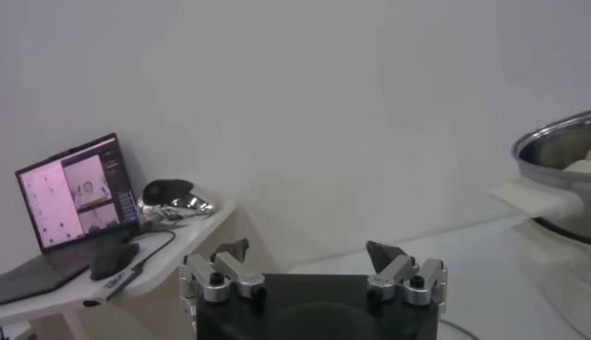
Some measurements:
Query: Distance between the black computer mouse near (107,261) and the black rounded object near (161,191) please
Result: 218 mm
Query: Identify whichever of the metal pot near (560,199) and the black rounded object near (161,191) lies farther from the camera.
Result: the black rounded object
